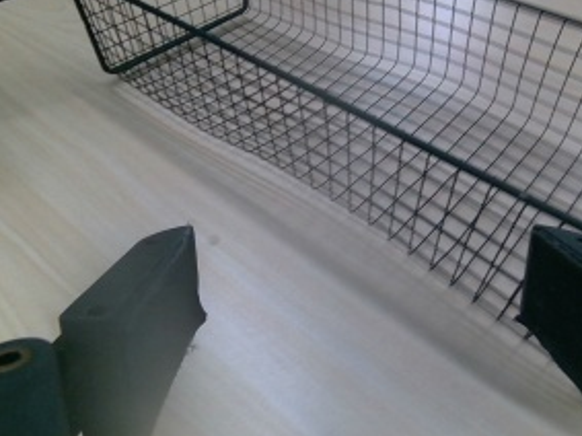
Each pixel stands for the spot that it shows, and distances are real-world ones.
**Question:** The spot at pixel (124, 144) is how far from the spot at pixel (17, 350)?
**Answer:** ~25.4 centimetres

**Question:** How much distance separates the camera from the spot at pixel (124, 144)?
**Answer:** ~29.8 centimetres

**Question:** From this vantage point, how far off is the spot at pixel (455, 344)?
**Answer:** ~19.0 centimetres

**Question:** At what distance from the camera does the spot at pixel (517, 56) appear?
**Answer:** ~33.3 centimetres

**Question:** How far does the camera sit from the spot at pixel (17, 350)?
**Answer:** ~6.4 centimetres

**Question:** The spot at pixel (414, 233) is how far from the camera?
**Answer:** ~23.2 centimetres

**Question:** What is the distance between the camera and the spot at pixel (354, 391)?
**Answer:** ~18.0 centimetres

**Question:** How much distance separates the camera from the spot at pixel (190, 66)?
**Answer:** ~35.9 centimetres

